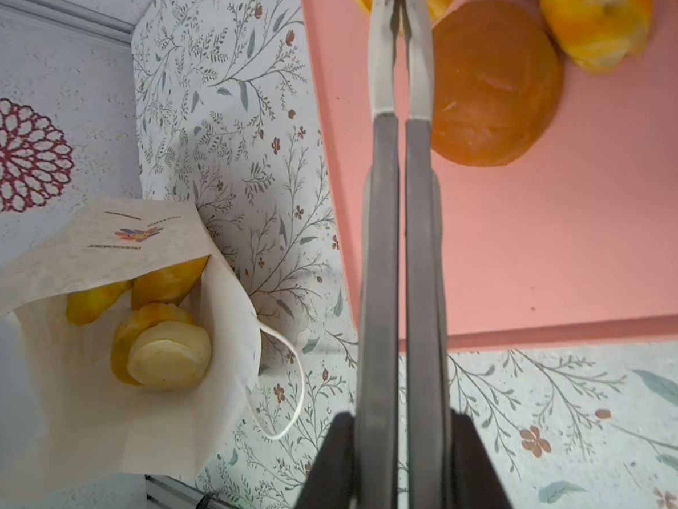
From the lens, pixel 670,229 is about 16.9 centimeters away.
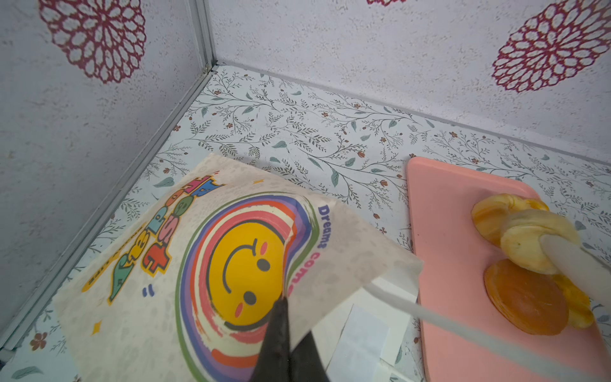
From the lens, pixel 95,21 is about 31.7 centimeters away.
